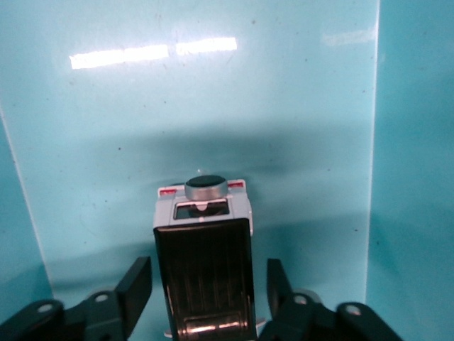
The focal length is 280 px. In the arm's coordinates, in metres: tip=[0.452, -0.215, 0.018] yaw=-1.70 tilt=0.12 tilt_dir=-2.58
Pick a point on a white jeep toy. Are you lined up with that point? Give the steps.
White jeep toy: at (205, 266)
Where the gripper would land: (210, 271)
Offset right in the image ≈ -0.003 m
Offset up in the image ≈ 0.022 m
Image right, in the arm's axes = (cos(yaw), sin(yaw)) = (cos(-1.70), sin(-1.70)) = (-0.129, -0.992)
Image up, in the arm's axes = (-sin(yaw), cos(yaw)) = (0.992, -0.129)
Move = offset right × image right + offset up × image up = -0.003 × (-0.129, -0.992) + 0.022 × (0.992, -0.129) = (0.022, 0.000) m
New position = tip + move = (0.452, -0.215) + (0.022, 0.000) = (0.474, -0.215) m
Distance to move = √(0.022² + 0.000²) = 0.022 m
Lined up (within 0.02 m)? 0.022 ≥ 0.02, so no
